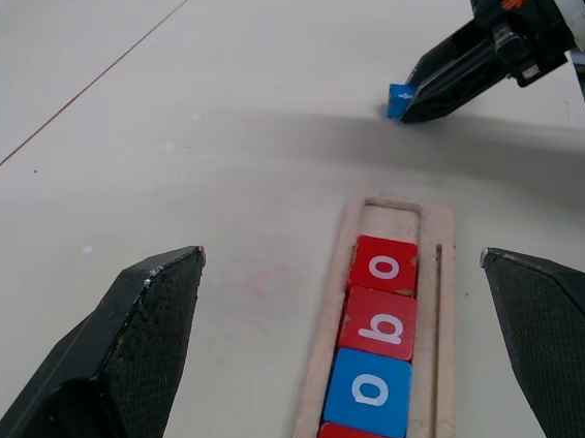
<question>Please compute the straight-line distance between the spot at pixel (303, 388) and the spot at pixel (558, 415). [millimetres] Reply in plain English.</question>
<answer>A string stretched from the spot at pixel (303, 388) to the spot at pixel (558, 415) would measure 108 mm.</answer>
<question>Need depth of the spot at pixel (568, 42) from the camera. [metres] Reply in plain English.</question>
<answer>From the viewpoint of this photo, the spot at pixel (568, 42) is 0.213 m away.</answer>
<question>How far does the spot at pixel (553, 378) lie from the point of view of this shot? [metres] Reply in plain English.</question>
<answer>The range from the camera to the spot at pixel (553, 378) is 0.072 m.</answer>
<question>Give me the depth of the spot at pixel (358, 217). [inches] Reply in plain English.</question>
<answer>Seen from the camera, the spot at pixel (358, 217) lies at a depth of 8.9 in.</answer>
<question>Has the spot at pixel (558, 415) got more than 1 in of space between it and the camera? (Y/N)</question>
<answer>Y.</answer>
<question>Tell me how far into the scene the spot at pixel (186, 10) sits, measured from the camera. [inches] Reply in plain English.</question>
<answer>Along the camera's viewing axis, the spot at pixel (186, 10) is 15.6 in out.</answer>
